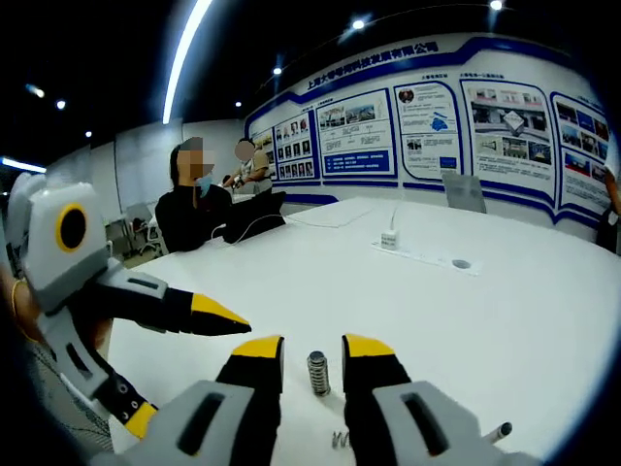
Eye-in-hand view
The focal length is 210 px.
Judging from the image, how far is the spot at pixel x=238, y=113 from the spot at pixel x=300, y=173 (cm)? 264.6
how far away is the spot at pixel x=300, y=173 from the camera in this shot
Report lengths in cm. 324.1
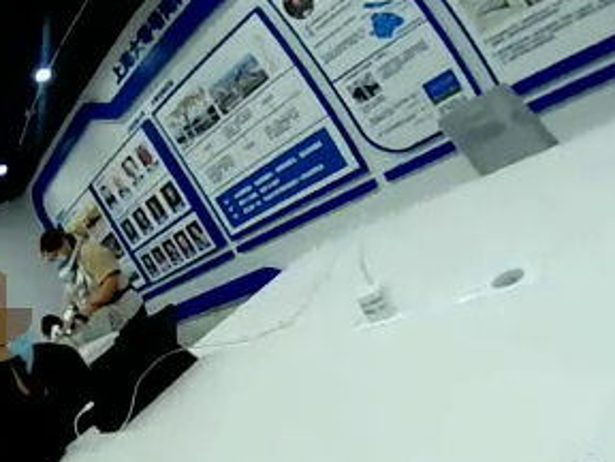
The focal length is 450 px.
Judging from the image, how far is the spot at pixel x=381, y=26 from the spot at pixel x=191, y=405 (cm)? 200.0
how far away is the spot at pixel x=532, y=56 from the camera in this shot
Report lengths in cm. 176.6
